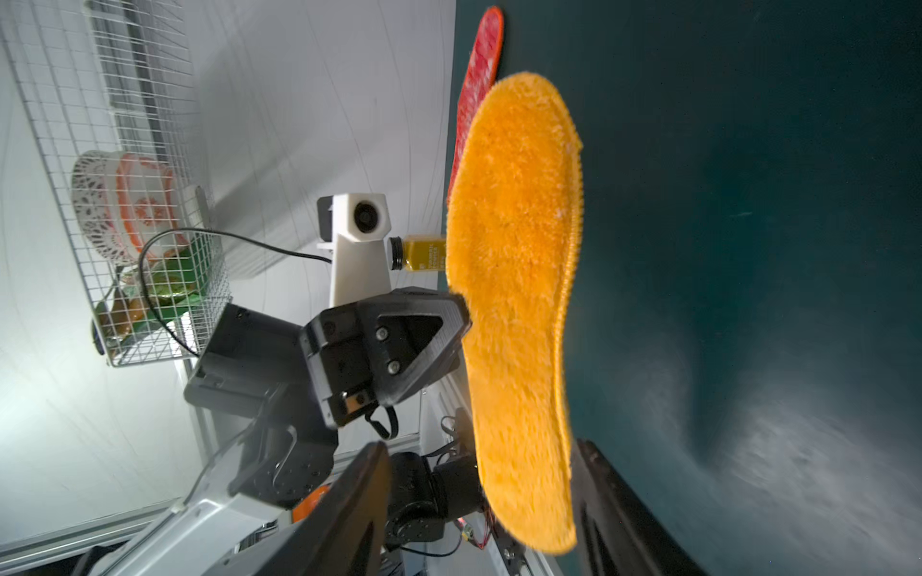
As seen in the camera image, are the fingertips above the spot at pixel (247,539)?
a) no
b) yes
b
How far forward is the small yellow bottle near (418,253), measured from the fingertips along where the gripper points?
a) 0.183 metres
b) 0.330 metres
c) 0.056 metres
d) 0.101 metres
b
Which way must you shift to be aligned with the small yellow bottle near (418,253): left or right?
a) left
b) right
a
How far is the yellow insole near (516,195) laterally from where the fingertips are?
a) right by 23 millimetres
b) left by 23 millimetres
a
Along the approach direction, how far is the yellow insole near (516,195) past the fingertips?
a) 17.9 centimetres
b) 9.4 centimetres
b
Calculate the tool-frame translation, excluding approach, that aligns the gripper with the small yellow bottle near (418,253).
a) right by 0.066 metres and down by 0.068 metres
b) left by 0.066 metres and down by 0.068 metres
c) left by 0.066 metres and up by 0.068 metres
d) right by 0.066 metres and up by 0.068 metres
b
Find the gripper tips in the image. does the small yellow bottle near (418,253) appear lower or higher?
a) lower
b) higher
b
